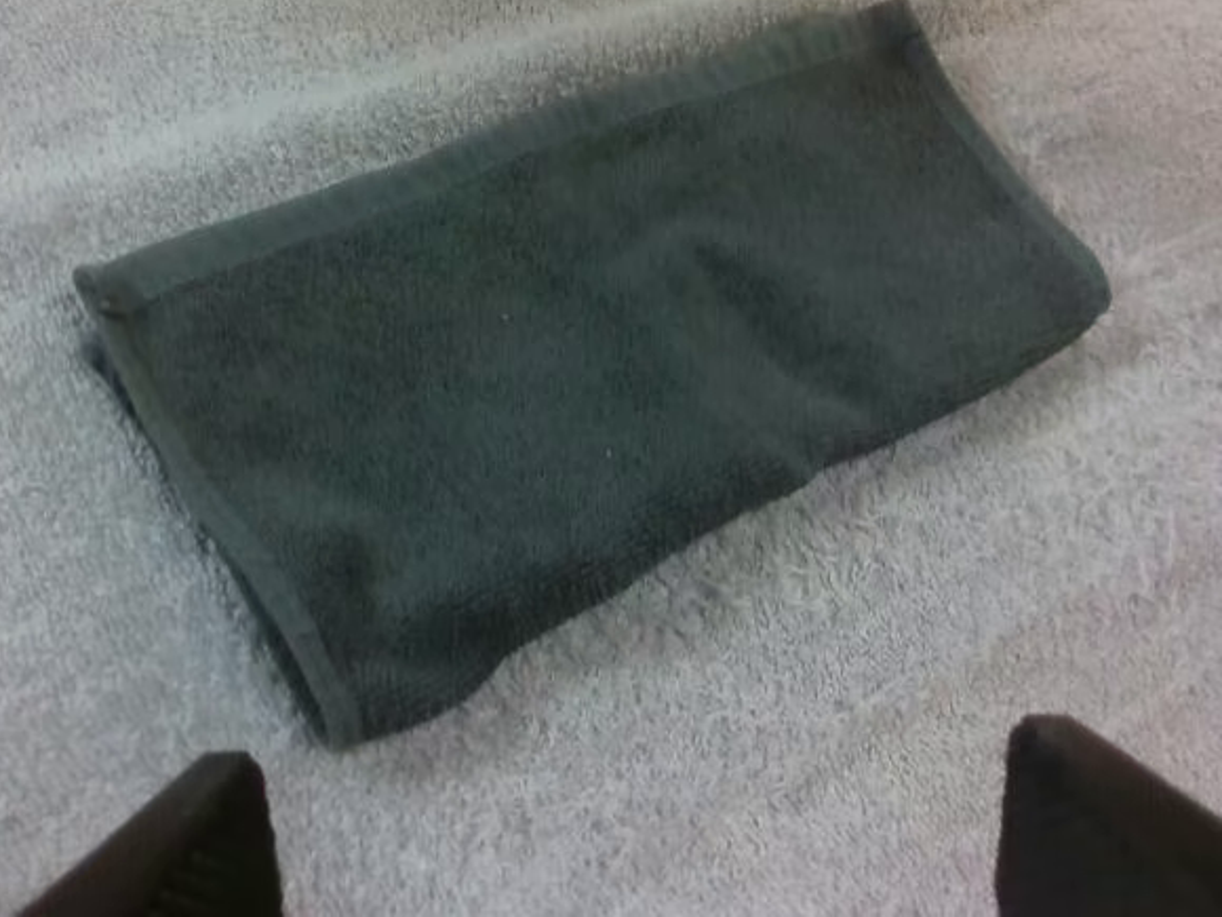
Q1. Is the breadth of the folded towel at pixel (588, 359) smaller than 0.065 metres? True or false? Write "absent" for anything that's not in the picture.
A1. False

